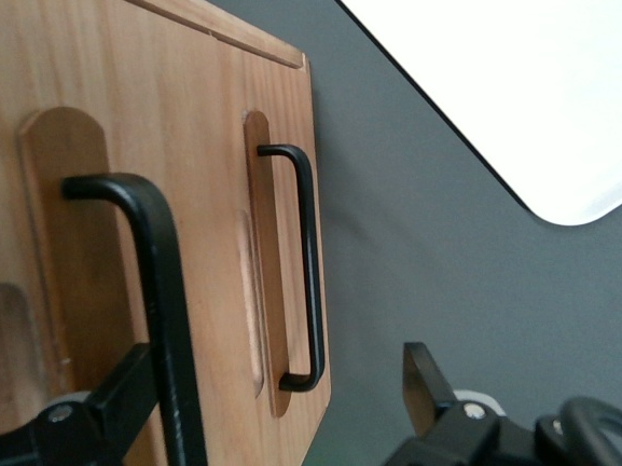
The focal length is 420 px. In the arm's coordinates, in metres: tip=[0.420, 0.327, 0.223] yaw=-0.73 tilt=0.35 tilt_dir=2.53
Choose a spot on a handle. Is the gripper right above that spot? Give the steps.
Handle: at (291, 382)
Where the gripper would land: (384, 221)
Offset right in the picture ≈ -0.040 m
Offset up in the picture ≈ -0.088 m
Picture right, in the arm's axes = (cos(yaw), sin(yaw)) = (cos(-0.73), sin(-0.73)) = (0.745, -0.667)
Picture up, in the arm's axes = (-sin(yaw), cos(yaw)) = (0.667, 0.745)
Move = offset right × picture right + offset up × picture up = -0.040 × (0.745, -0.667) + (-0.088) × (0.667, 0.745) = (-0.088, -0.039) m
Target = tip + move = (0.420, 0.327) + (-0.088, -0.039) = (0.332, 0.288) m
Length of the move = √((-0.088)² + (-0.039)²) = 0.096 m
Lined up (within 0.02 m)? 0.096 ≥ 0.02, so no
